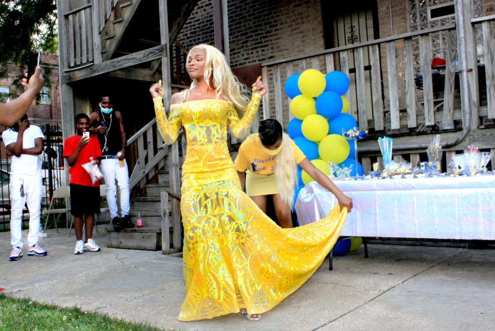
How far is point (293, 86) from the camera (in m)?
6.44
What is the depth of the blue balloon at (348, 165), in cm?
613.3
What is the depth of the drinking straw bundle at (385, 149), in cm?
552.3
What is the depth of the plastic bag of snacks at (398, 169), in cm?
521.1
